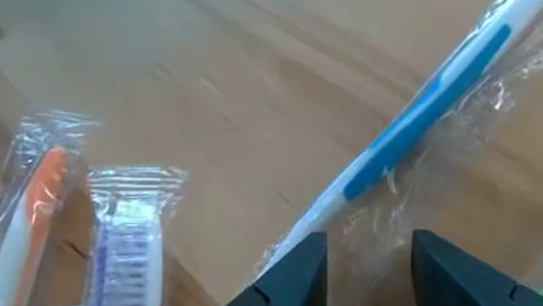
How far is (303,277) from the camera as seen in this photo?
3.01 inches

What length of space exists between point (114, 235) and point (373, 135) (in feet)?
0.262

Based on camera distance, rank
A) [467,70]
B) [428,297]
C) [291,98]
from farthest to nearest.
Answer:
[291,98] > [467,70] > [428,297]

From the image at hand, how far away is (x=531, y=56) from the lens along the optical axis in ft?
0.360

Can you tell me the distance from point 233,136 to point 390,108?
4.9 centimetres

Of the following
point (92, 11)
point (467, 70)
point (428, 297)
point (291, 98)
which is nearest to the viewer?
point (428, 297)

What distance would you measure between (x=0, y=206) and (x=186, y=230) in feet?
0.246

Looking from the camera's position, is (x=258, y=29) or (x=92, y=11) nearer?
(x=258, y=29)

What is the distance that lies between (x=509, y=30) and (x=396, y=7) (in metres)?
0.034

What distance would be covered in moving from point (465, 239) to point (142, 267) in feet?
0.291

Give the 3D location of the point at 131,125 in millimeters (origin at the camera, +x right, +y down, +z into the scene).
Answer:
(-47, -9, 154)

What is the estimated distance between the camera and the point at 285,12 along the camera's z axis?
0.474ft

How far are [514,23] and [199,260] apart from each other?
11.4cm

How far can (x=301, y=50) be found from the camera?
0.138m

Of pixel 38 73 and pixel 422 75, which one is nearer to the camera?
pixel 422 75

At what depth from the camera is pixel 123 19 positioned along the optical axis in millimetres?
170

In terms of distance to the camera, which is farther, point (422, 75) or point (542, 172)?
point (422, 75)

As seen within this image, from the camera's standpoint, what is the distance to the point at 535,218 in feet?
0.320

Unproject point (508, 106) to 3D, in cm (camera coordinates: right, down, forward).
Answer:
(6.4, -1.3, 10.8)

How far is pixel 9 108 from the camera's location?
177mm

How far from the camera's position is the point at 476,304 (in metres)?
0.063

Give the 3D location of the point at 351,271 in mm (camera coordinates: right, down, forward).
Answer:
(21, 32, 111)

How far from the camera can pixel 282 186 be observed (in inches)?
4.96
